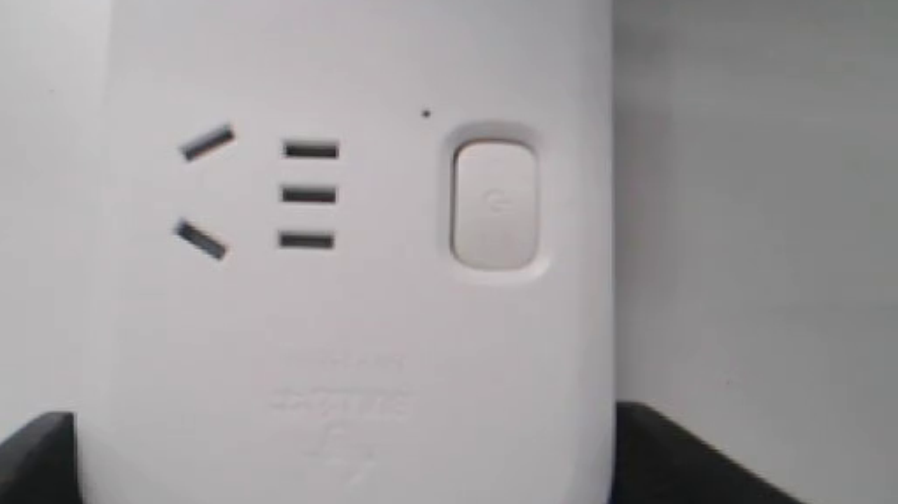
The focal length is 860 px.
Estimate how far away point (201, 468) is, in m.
0.11
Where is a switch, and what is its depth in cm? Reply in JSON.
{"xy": [494, 172], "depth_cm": 11.4}
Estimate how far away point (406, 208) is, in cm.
11.3
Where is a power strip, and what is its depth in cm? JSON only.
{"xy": [348, 359], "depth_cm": 11.0}
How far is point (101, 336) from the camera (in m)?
0.11
